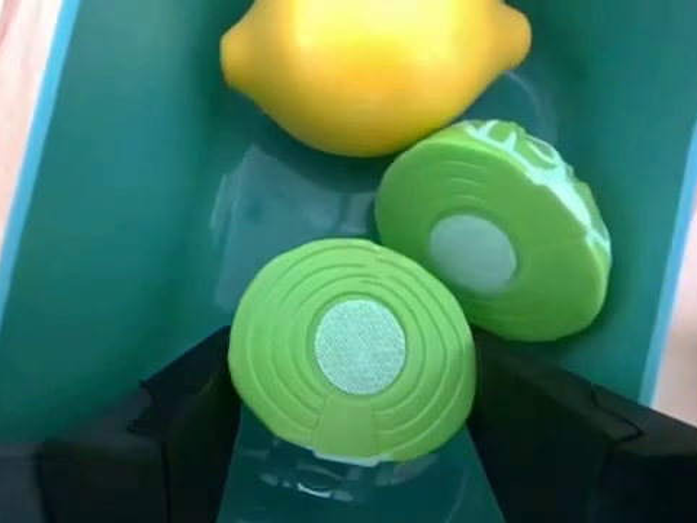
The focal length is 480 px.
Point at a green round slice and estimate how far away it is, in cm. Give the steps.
Position in the image: (353, 349)
Opposite edges: (230, 352), (472, 352)
Size in the image = 472 - 230 = 242 px
Actual size ≈ 4.6 cm
Depth = focal length · actual size / size in the image = 480 · 4.6 / 242 = 9.1 cm
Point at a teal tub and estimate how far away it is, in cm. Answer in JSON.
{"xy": [173, 191], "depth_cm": 11.1}
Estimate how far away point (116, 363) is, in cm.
9.8
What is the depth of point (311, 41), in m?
0.081
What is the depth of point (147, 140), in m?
0.097
